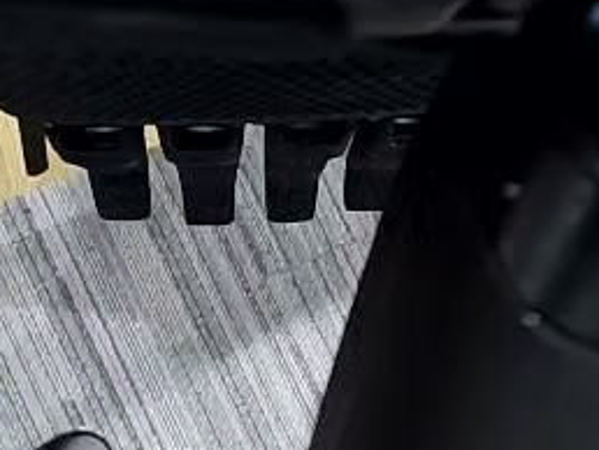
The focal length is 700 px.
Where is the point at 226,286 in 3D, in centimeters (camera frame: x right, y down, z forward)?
(-6.9, 6.1, 66.2)

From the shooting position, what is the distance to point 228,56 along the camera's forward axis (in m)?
0.07

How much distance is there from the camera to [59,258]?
62.9 cm

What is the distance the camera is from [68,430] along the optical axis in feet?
1.92

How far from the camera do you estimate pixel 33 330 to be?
60.4 cm

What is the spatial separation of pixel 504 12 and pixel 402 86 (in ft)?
0.07

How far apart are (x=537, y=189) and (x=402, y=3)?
1.8 centimetres

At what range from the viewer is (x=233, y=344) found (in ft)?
2.12

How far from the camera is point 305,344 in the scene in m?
0.67

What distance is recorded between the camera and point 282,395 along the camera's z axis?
64.5 cm

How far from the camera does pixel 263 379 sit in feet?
2.12

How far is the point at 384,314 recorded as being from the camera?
61 millimetres

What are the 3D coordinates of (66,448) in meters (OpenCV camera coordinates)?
(-0.190, 0.183, 0.542)

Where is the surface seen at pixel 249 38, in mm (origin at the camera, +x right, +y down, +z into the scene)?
(-4, -15, 61)

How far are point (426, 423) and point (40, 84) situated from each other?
5.3 centimetres

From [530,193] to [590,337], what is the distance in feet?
0.04

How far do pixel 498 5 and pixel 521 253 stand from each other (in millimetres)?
19
